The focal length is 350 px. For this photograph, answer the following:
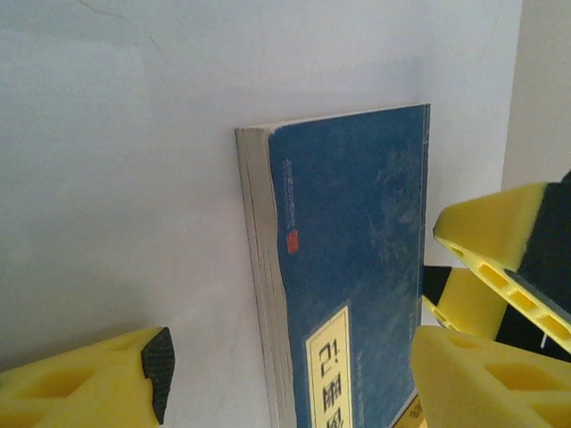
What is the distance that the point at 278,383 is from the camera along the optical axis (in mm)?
134

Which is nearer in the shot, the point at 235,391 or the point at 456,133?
the point at 235,391

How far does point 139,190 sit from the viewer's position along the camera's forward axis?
0.297ft

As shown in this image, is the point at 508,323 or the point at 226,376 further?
the point at 508,323

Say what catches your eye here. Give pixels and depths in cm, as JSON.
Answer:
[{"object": "blue book", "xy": [357, 267], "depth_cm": 15.0}, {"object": "table", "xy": [115, 178], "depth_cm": 8.6}]

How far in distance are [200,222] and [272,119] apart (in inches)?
1.71

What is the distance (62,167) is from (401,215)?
0.473ft

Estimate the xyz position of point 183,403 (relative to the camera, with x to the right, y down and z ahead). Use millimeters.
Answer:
(-33, 60, 111)

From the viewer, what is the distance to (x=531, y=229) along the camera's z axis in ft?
0.38

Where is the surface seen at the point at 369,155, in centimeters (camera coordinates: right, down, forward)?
(3.4, -2.3, 14.2)

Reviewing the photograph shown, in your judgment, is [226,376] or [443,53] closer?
[226,376]

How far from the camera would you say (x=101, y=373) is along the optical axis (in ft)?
0.22

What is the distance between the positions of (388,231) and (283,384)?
0.272 feet

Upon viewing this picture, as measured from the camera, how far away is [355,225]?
0.14 metres

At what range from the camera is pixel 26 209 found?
73 mm

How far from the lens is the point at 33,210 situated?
0.07 meters

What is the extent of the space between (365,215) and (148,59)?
0.10 metres

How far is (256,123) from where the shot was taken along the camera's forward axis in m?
0.12
